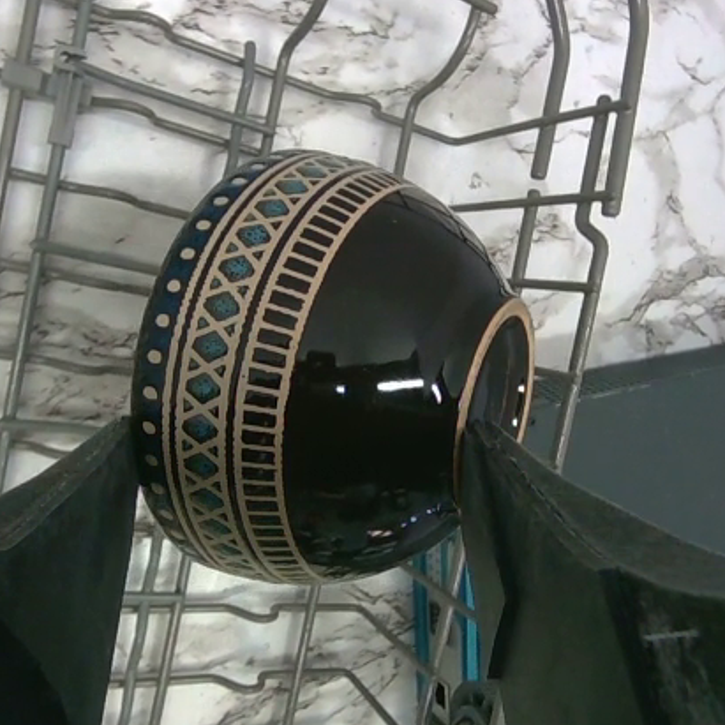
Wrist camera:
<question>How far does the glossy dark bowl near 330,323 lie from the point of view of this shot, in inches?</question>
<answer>approximately 5.0 in</answer>
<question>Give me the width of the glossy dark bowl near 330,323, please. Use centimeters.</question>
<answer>approximately 8.9 cm</answer>
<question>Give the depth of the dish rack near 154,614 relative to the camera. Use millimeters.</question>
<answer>approximately 261 mm</answer>
